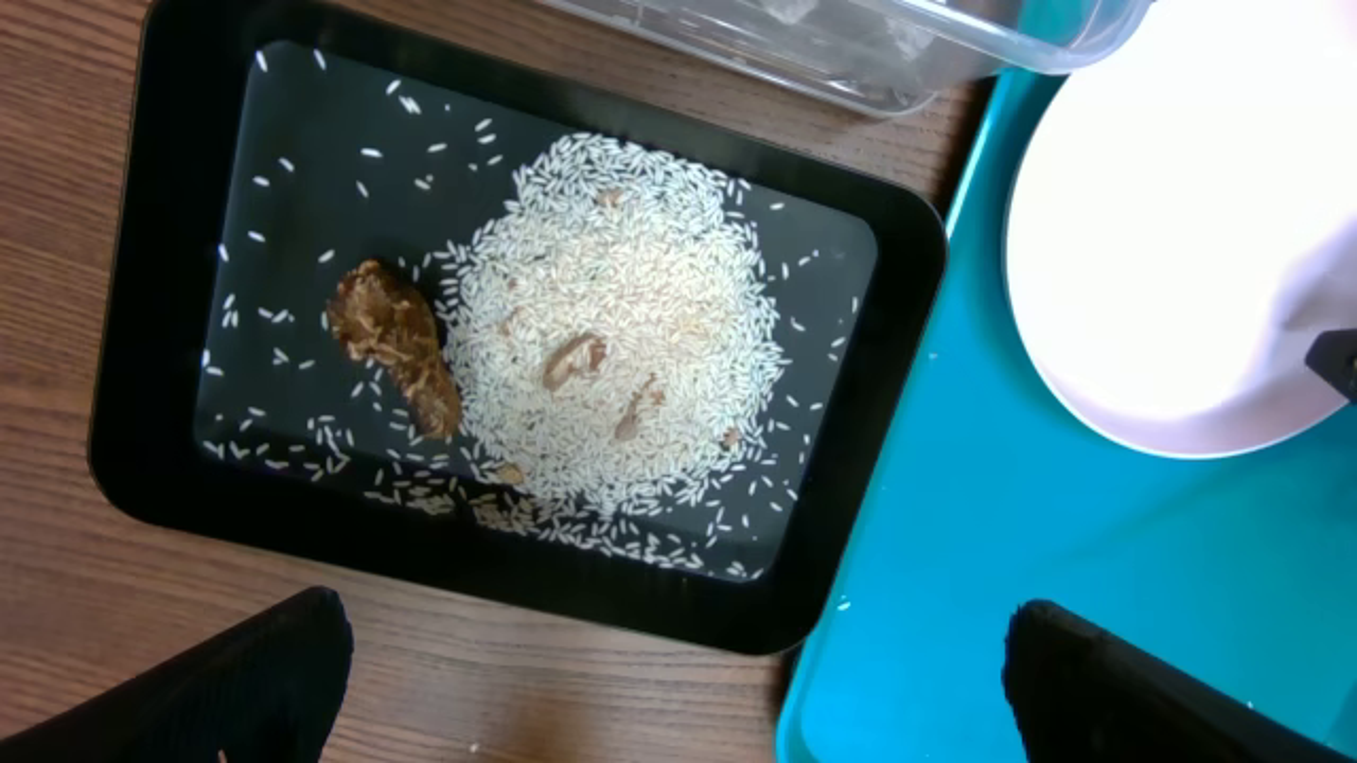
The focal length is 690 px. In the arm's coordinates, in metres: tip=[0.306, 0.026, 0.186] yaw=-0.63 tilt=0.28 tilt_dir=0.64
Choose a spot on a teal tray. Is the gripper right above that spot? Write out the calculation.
Teal tray: at (1194, 552)
Going straight down, the gripper lands at: (639, 378)
Offset right in the picture ≈ 0.259 m
Offset up in the picture ≈ -0.084 m
Picture right, in the arm's axes = (cos(yaw), sin(yaw)) = (cos(-0.63), sin(-0.63)) = (0.808, -0.589)
Picture up, in the arm's axes = (-sin(yaw), cos(yaw)) = (0.589, 0.808)
Move = offset right × picture right + offset up × picture up = 0.259 × (0.808, -0.589) + (-0.084) × (0.589, 0.808) = (0.160, -0.220) m
New position = tip + move = (0.306, 0.026) + (0.160, -0.220) = (0.466, -0.194) m
Length of the move = √(0.160² + (-0.220)²) = 0.272 m
Lined up (within 0.02 m)? 0.272 ≥ 0.02, so no
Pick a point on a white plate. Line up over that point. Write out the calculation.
White plate: at (1179, 263)
Going straight down, the gripper lands at: (639, 378)
Offset right in the picture ≈ 0.224 m
Offset up in the picture ≈ 0.049 m
Picture right, in the arm's axes = (cos(yaw), sin(yaw)) = (cos(-0.63), sin(-0.63)) = (0.808, -0.589)
Picture up, in the arm's axes = (-sin(yaw), cos(yaw)) = (0.589, 0.808)
Move = offset right × picture right + offset up × picture up = 0.224 × (0.808, -0.589) + 0.049 × (0.589, 0.808) = (0.210, -0.092) m
New position = tip + move = (0.306, 0.026) + (0.210, -0.092) = (0.516, -0.066) m
Length of the move = √(0.210² + (-0.092)²) = 0.229 m
Lined up before moving (within 0.02 m)? 0.229 ≥ 0.02, so no
